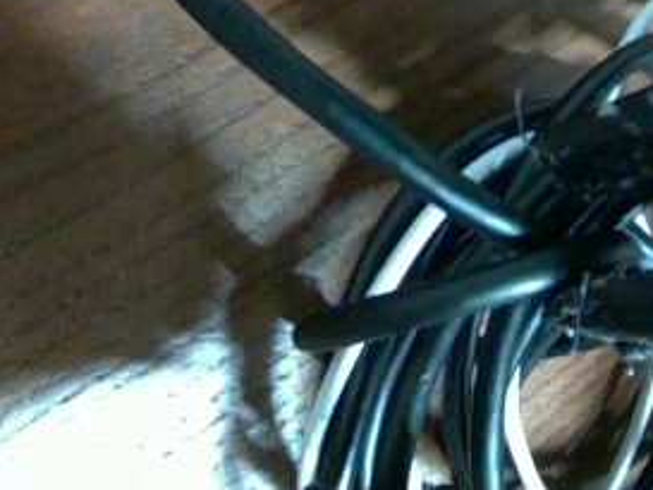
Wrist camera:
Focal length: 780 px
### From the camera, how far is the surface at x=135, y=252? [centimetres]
10.7

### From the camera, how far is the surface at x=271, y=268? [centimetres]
11.7

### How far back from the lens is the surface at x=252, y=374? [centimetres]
12.0

